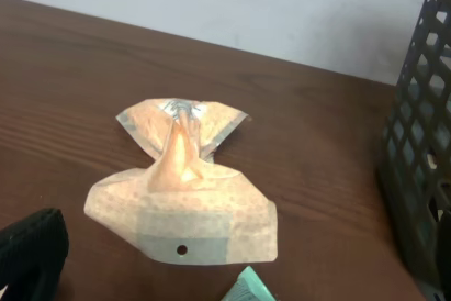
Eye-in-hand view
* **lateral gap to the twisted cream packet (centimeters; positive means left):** 3.7
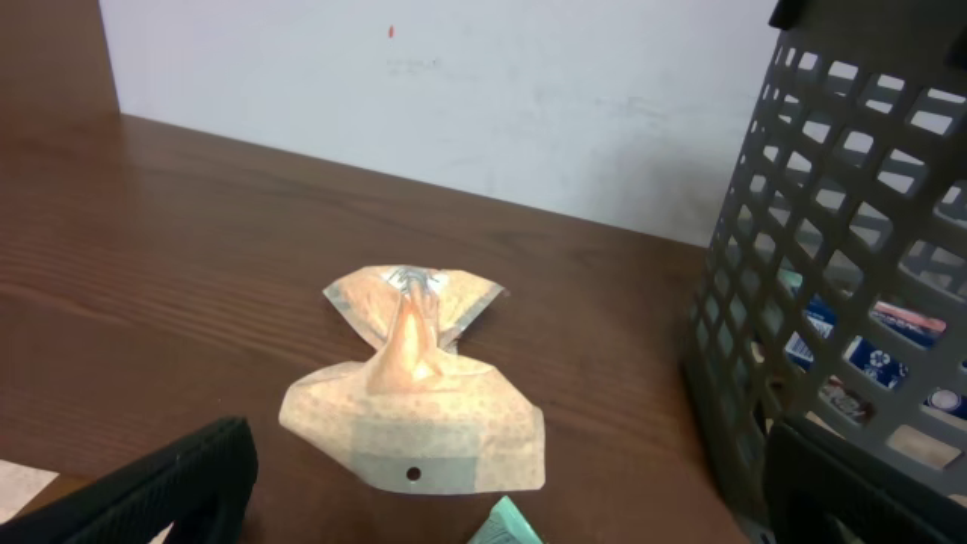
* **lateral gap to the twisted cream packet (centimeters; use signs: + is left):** 3.7
